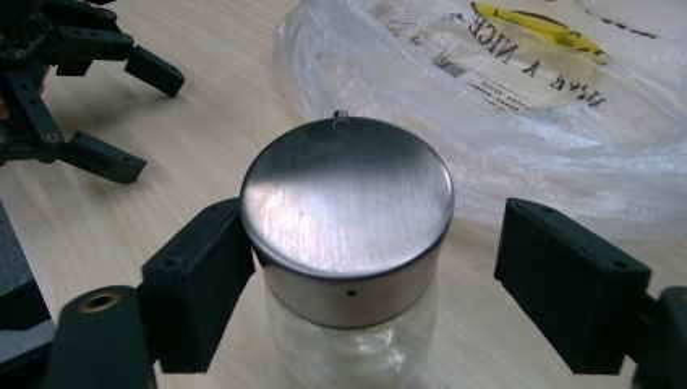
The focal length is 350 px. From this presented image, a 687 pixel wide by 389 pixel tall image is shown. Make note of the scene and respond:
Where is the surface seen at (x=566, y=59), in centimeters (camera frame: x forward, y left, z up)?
(29.2, -18.7, 11.3)

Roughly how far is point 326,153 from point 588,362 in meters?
0.072

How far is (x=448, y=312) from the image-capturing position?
173 millimetres

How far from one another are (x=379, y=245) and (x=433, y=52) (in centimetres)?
27.4

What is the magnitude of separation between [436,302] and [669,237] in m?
0.122

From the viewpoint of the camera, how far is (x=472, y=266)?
0.188 meters

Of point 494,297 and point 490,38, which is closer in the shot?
point 494,297

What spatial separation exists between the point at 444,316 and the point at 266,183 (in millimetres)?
129

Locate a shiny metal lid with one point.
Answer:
(349, 195)

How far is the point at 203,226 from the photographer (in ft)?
0.260

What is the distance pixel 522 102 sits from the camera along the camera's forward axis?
0.269m

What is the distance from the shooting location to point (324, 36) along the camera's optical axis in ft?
0.847

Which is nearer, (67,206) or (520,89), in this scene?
(67,206)

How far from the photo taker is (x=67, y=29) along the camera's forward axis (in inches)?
9.06

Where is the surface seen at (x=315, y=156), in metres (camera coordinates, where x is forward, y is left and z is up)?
(0.084, 0.007, 0.009)

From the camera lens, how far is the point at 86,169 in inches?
8.42

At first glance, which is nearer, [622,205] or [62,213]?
[622,205]

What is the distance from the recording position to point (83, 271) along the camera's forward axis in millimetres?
194
